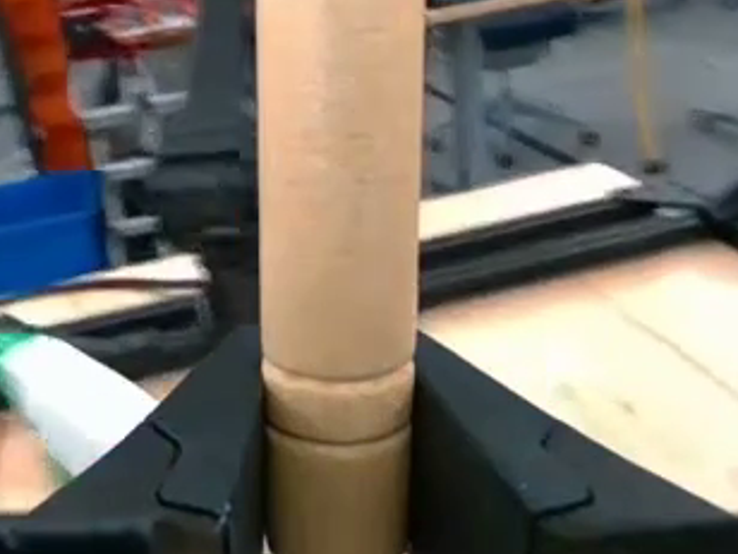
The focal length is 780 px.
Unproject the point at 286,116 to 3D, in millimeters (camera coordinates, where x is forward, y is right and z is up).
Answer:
(76, -8, 16)

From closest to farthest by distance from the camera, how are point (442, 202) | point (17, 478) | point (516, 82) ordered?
point (17, 478) < point (442, 202) < point (516, 82)

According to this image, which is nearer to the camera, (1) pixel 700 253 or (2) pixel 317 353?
(2) pixel 317 353

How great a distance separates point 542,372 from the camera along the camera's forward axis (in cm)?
50.3

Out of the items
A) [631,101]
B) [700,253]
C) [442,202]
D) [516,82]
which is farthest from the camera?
[516,82]

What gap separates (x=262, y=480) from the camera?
0.084 metres

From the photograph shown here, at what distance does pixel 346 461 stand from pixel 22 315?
0.606m

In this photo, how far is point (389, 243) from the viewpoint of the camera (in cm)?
8.0

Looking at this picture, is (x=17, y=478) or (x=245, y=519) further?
(x=17, y=478)

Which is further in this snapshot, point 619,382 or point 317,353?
point 619,382

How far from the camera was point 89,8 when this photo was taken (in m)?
2.222

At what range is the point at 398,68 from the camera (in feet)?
0.248

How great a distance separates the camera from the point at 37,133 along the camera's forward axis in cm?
229.1

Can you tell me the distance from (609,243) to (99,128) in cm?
197.6

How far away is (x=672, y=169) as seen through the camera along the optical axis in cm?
290.4

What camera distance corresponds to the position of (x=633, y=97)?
11.678 ft

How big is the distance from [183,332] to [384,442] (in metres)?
0.480

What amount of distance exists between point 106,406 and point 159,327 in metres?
0.408

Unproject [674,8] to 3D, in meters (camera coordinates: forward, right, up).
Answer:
(5.058, 1.870, 1.681)

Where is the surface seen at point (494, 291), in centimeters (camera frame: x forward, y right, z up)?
(59.1, 8.8, -1.0)

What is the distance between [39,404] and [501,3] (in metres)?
2.114

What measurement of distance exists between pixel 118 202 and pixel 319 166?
2.171 metres

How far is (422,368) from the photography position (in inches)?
3.61
